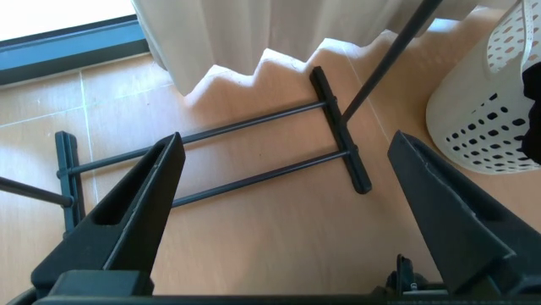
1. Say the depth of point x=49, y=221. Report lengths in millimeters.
Approximately 711 mm.
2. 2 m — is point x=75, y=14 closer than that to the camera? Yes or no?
Yes.
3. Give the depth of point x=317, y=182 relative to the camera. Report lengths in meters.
Approximately 0.784 m.
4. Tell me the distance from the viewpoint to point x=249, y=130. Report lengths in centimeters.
Approximately 83.0 cm.
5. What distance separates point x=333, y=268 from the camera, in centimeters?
Approximately 70.8 cm.
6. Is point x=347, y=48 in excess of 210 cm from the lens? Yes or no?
No.
